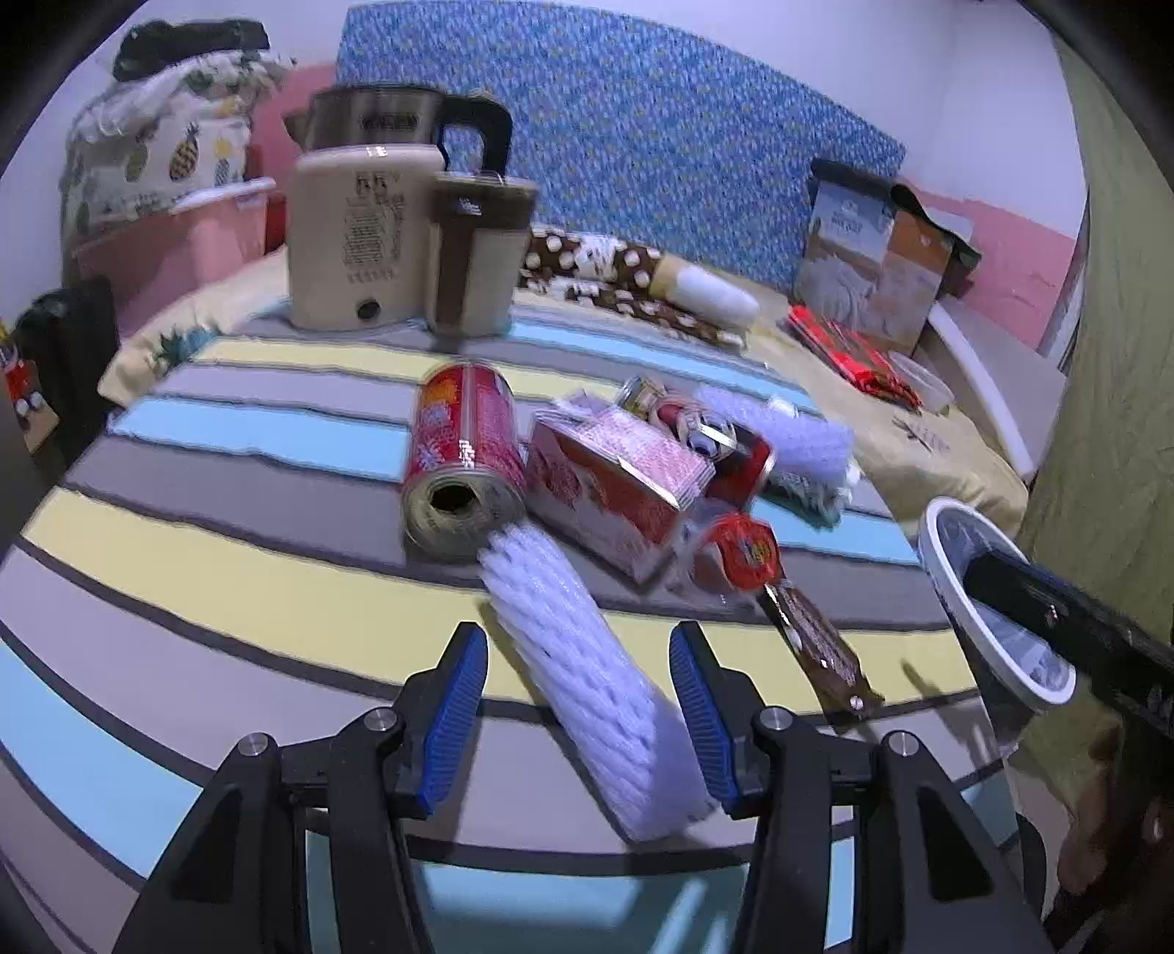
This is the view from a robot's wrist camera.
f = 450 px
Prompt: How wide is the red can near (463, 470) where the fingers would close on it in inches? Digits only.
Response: 1.7

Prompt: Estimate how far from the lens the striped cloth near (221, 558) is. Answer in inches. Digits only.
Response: 5.8

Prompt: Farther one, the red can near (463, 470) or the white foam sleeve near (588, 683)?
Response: red can

